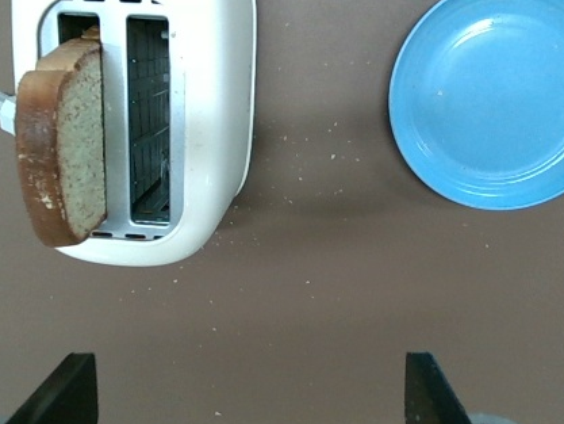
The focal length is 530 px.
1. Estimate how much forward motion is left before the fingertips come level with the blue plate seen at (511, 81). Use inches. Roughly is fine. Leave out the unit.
12
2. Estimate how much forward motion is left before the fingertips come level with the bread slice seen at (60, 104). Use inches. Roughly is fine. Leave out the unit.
4
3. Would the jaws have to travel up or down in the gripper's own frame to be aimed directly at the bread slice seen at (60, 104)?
up
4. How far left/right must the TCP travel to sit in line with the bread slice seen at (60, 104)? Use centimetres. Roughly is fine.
left: 10
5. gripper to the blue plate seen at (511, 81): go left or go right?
right
